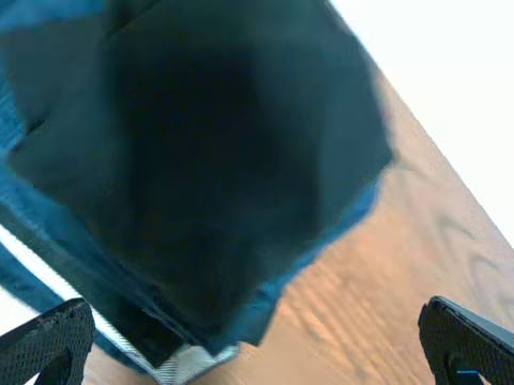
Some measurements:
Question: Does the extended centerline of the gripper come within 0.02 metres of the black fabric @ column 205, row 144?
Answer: nope

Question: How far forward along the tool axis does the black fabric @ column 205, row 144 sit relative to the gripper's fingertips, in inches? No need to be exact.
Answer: 4 inches forward.

